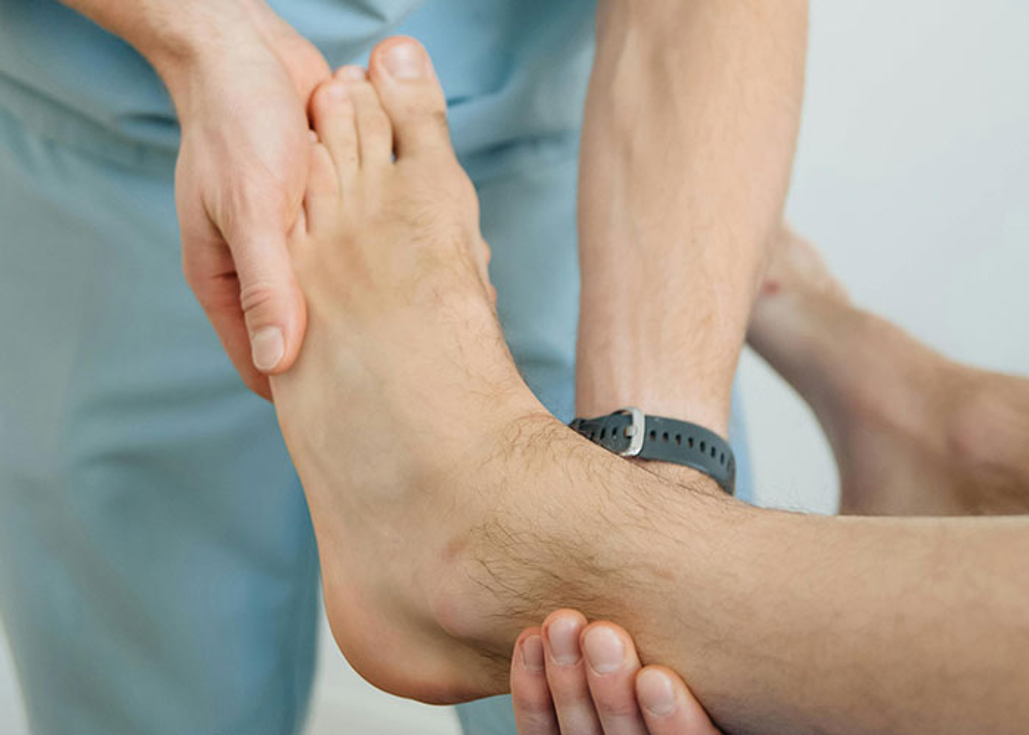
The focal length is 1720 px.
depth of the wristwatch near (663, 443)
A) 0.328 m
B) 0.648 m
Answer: B
